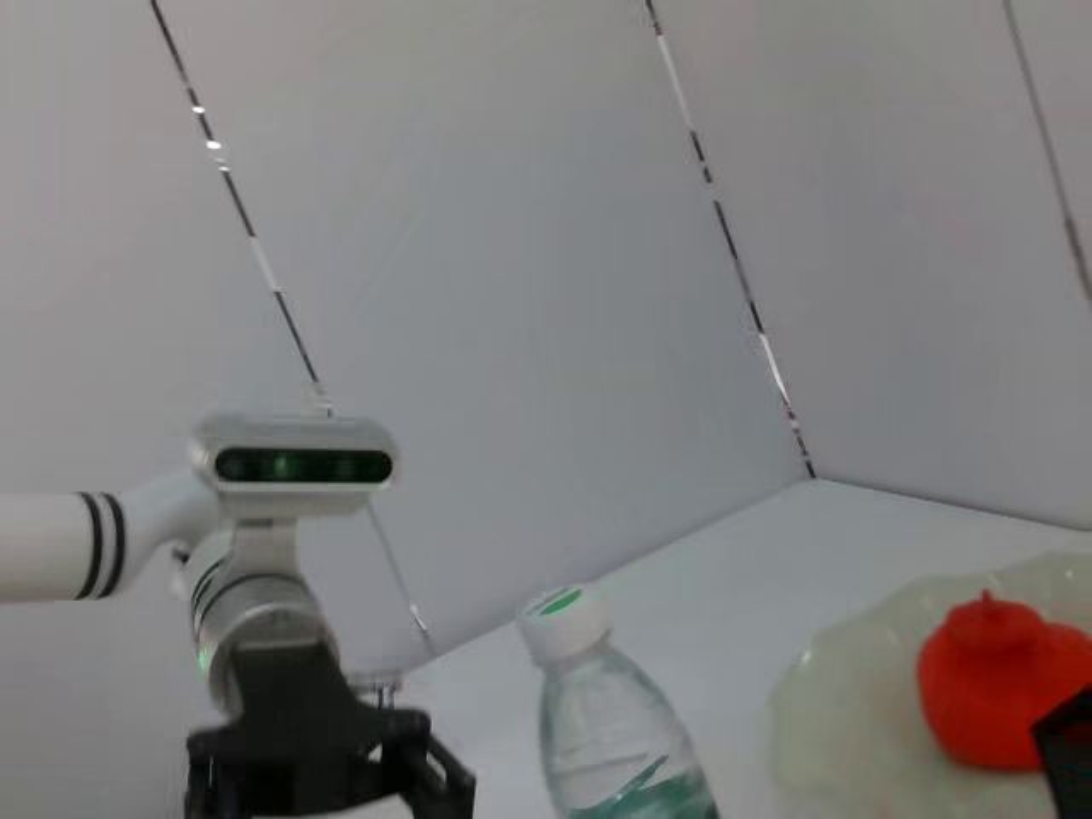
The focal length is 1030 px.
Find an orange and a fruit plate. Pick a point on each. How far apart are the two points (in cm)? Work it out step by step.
Orange: at (995, 679), depth ≈ 47.5 cm
Fruit plate: at (853, 726), depth ≈ 52.4 cm
Offset across the image ≈ 6.2 cm
Depth offset = 52.4 - 47.5 = 4.9 cm
Straight-line distance = √(offset across the image² + depth offset²) = √(6.2² + 4.9²) = 7.9 cm
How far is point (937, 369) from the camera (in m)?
0.767
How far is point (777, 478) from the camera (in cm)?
101.0
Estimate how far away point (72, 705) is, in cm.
84.7
